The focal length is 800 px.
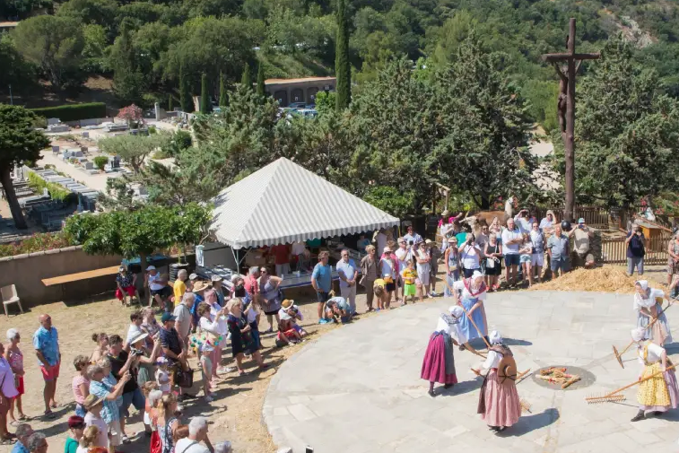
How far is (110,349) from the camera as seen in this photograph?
10.7 metres

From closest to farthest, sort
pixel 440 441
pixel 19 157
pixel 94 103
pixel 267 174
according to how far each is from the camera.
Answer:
pixel 440 441 → pixel 267 174 → pixel 19 157 → pixel 94 103

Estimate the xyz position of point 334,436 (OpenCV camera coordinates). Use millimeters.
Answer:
(-46, 2621, 10160)

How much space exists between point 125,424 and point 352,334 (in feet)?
13.6

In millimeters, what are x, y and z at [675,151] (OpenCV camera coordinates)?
(11129, -2498, 25507)

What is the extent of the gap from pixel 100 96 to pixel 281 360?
246 ft

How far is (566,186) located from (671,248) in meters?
3.75

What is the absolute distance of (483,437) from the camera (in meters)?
9.75

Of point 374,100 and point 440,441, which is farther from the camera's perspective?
point 374,100

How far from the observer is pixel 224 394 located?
12009mm

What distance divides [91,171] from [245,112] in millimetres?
30039

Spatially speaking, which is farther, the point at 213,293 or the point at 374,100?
the point at 374,100

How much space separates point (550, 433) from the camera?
381 inches

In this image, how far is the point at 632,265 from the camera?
15.8 metres

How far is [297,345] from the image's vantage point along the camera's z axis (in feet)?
44.7

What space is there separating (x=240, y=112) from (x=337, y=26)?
38505 mm

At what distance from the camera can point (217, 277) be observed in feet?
54.9

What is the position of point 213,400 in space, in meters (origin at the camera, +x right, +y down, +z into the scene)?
(-1.76, 2.49, 11.84)

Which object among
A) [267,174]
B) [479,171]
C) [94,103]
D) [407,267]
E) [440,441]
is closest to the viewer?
[440,441]

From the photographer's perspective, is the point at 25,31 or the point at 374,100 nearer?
the point at 374,100

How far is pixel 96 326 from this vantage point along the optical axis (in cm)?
1642

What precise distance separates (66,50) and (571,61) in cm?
7229

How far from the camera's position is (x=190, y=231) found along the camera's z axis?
1714 cm
